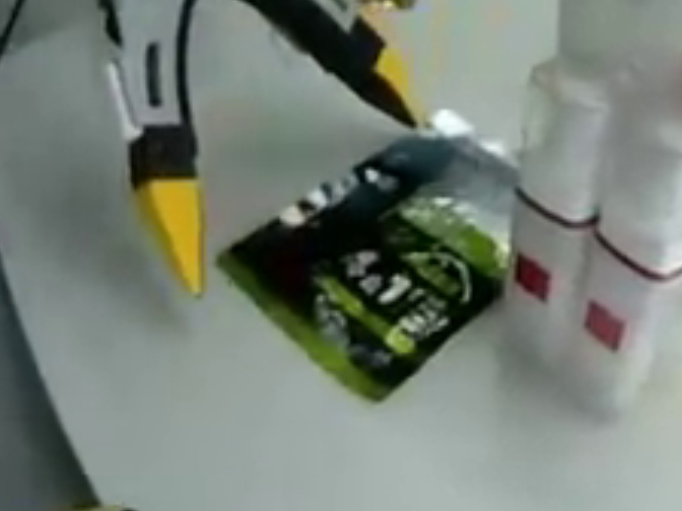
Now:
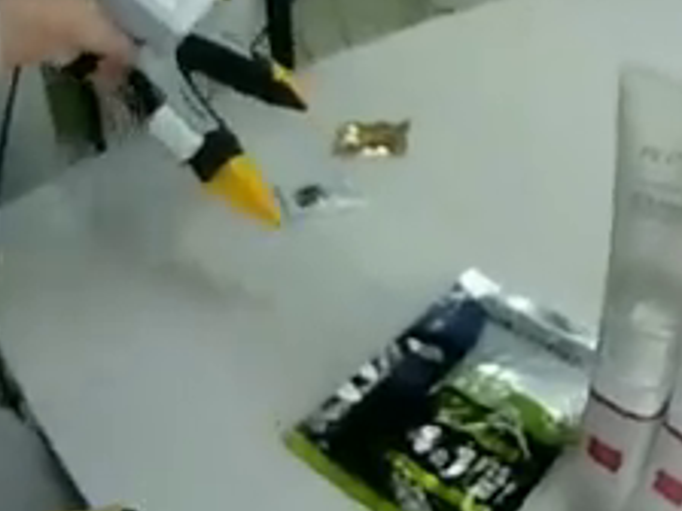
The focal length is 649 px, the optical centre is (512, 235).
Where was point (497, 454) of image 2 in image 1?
[435, 287]
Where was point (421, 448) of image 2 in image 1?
[354, 273]
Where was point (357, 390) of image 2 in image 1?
[301, 214]
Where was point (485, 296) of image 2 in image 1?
[457, 136]
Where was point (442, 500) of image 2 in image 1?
[365, 327]
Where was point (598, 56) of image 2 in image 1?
out of view
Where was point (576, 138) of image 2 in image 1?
hidden
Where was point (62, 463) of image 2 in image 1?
[3, 271]
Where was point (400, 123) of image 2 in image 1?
out of view
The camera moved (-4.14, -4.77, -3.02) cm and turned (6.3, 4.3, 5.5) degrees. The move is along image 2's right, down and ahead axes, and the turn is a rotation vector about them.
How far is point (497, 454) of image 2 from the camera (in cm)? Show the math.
Same point in image 1: (435, 287)
Lens distortion: too large to triangulate
Estimated depth ≈ 29.4 cm
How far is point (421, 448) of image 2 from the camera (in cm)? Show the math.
Same point in image 1: (354, 273)
Lens distortion: too large to triangulate
Estimated depth ≈ 29.4 cm
